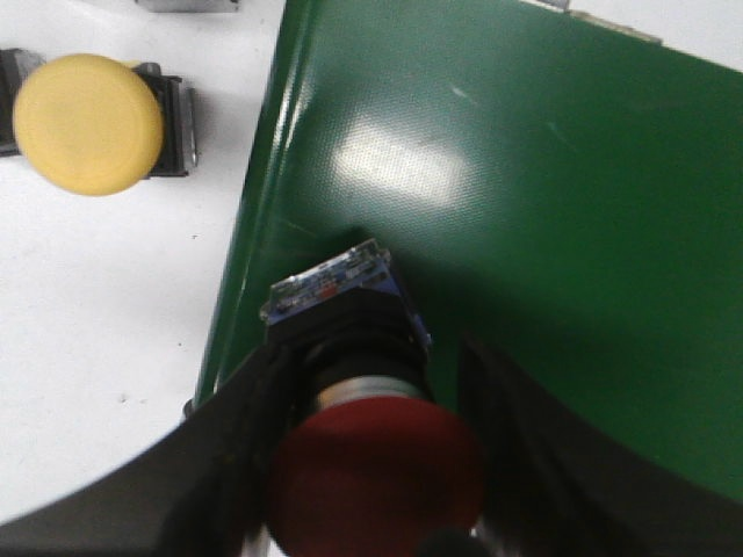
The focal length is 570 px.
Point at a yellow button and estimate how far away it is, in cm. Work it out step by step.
Location: (86, 115)
Endpoints: (40, 172), (137, 76)
Apparent span = sqrt((137 - 40)**2 + (172 - 76)**2) = 136 px
Physical span ~ 3.7 cm
Depth = focal length * physical span / apparent span = 570 * 3.7 / 136 = 15.5 cm
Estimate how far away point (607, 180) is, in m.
0.180
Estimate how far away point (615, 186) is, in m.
0.181
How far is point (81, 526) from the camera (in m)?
0.060
